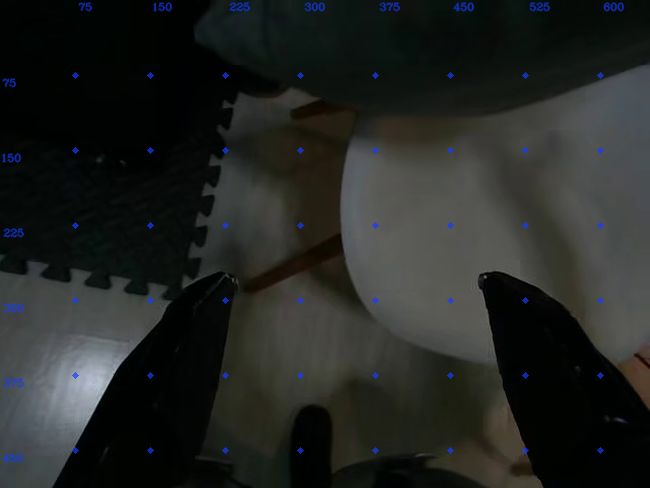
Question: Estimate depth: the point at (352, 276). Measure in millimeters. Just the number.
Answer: 333

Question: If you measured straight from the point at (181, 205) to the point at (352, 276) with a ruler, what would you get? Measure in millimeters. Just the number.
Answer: 410

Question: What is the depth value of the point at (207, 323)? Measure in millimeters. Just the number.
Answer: 91

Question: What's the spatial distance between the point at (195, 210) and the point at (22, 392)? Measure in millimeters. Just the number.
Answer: 339

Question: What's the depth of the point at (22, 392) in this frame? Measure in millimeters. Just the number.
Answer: 558

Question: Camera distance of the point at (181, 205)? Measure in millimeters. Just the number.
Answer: 648

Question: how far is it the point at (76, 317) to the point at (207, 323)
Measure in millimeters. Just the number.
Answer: 612

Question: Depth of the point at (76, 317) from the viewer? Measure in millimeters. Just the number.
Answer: 594

